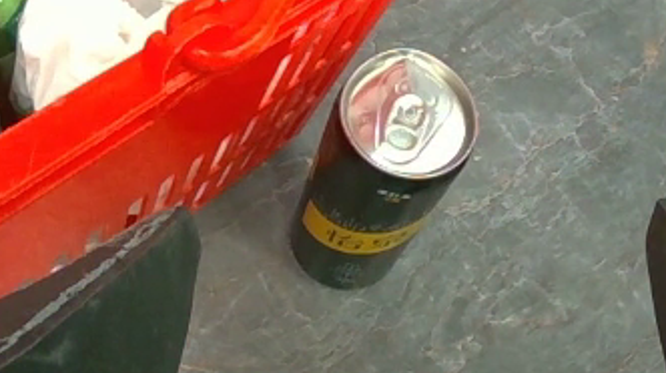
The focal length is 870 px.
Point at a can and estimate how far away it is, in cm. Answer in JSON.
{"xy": [398, 139], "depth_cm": 32.3}
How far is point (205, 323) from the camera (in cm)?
41.4
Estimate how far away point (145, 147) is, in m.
0.266
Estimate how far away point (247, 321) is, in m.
0.421
